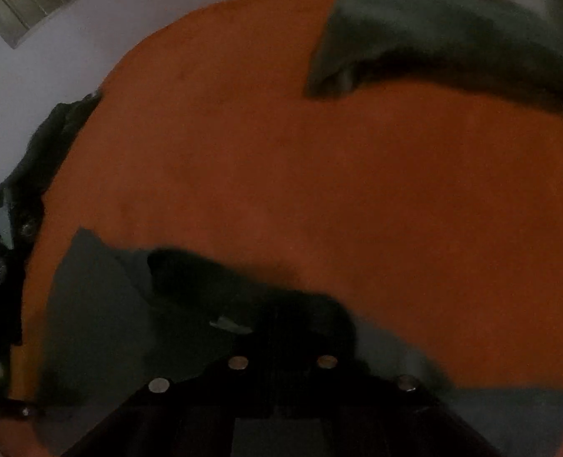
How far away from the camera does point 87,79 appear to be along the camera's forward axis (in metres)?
0.409

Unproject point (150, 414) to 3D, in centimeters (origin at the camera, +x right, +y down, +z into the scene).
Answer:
(-3.7, 5.2, 5.1)

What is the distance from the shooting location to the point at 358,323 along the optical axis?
0.104 metres

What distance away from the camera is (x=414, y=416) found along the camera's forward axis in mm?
51

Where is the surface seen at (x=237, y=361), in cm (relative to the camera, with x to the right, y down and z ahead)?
(-1.6, 4.8, 8.3)

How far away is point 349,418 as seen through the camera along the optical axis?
54 millimetres

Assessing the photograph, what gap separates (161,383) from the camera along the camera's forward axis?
0.067 m

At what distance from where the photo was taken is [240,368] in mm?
80

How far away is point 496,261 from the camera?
85 millimetres

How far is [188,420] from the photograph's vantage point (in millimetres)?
53

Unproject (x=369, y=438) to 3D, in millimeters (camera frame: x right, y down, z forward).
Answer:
(23, 52, 45)

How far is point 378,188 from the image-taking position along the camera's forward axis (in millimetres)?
118
